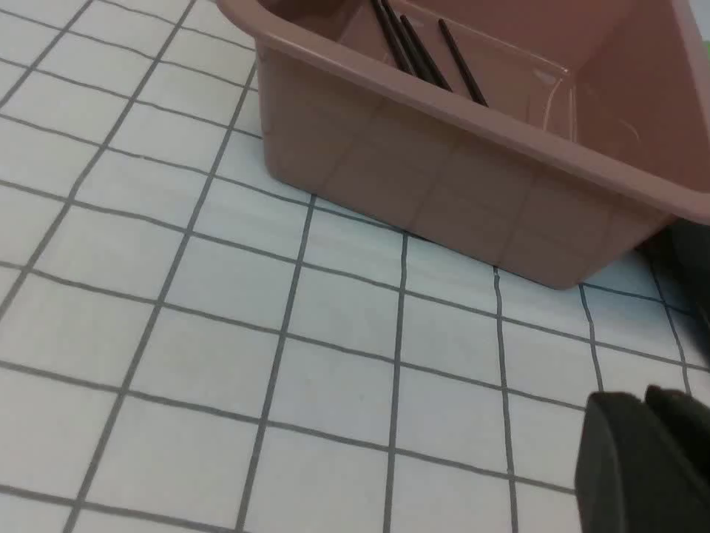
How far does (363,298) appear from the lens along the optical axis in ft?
0.931

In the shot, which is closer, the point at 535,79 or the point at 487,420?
the point at 487,420

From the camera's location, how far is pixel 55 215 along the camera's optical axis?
0.885ft

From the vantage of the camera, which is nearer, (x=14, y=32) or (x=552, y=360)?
(x=552, y=360)

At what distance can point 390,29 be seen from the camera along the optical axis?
0.446 m

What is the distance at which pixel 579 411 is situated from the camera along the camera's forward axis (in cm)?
27.5

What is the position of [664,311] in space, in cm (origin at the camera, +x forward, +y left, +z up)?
(33.5, -15.7, -2.3)

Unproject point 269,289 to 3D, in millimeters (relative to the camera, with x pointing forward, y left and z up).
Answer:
(273, 35, -10)

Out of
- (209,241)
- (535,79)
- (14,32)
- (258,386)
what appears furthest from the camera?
(535,79)

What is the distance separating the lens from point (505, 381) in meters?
0.275

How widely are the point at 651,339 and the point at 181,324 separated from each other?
21.9 cm

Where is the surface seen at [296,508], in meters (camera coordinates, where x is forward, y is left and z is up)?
(0.215, 0.019, -0.078)

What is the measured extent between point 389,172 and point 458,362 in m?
0.086

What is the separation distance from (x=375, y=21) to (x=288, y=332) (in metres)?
0.282

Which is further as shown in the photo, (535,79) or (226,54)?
(535,79)

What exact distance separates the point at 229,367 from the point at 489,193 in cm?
12.7

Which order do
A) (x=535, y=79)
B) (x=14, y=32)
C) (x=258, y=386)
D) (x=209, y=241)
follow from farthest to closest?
1. (x=535, y=79)
2. (x=14, y=32)
3. (x=209, y=241)
4. (x=258, y=386)

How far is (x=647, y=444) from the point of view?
0.313 feet

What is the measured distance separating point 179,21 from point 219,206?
153 millimetres

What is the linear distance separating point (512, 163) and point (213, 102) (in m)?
0.167

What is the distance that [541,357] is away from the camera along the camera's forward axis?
0.290 meters

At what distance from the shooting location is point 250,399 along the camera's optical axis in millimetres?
237

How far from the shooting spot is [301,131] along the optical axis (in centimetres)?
28.3
